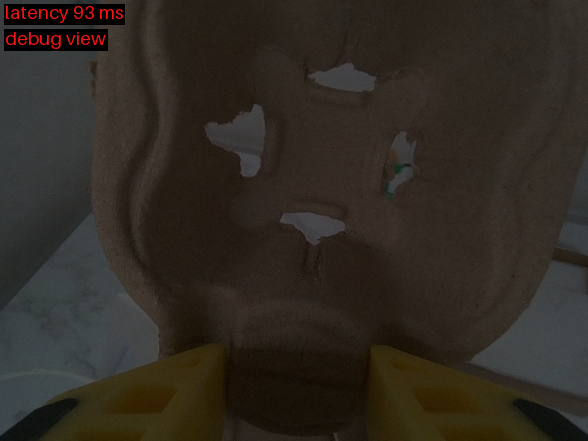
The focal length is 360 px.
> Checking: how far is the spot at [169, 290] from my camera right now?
3.4 inches.
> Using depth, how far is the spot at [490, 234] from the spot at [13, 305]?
30.3 inches.
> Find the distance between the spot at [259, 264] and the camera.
3.7 inches.
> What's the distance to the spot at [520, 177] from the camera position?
3.0 inches.
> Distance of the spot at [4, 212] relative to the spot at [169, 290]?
29.3 inches.
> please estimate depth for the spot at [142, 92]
2.9 inches.
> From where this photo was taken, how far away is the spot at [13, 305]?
24.5 inches.
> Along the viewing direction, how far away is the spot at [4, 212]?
25.4 inches.
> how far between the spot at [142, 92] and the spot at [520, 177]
3.2 inches.
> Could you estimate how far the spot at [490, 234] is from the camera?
3.2 inches.
